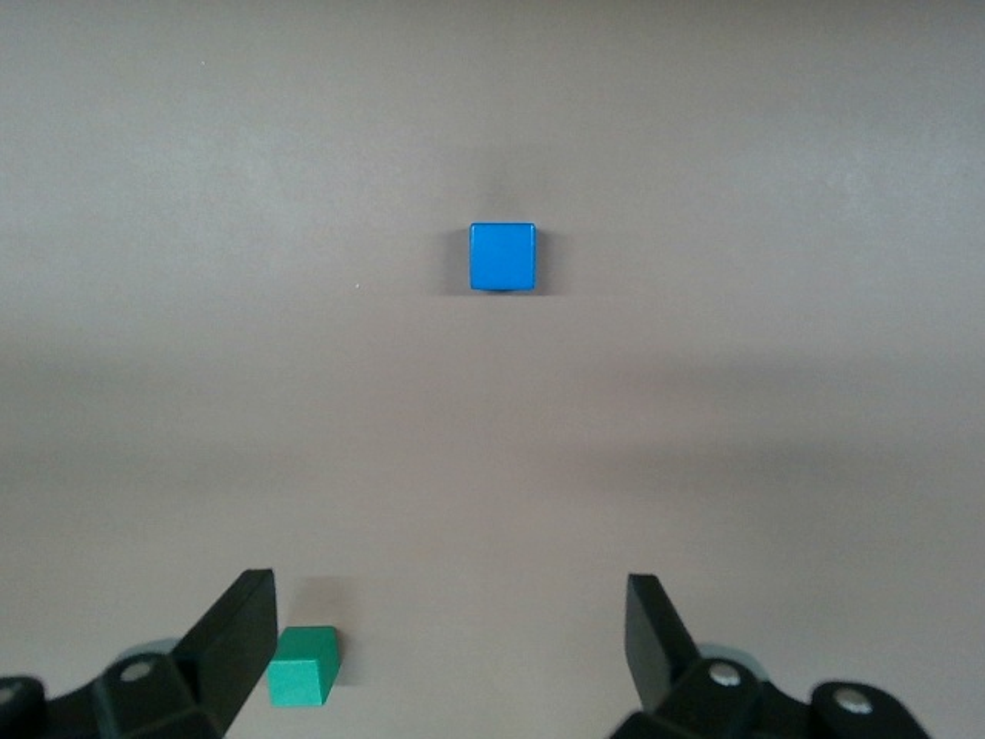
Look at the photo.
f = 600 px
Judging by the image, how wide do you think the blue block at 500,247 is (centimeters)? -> 4.9cm
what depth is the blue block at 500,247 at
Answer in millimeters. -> 454mm
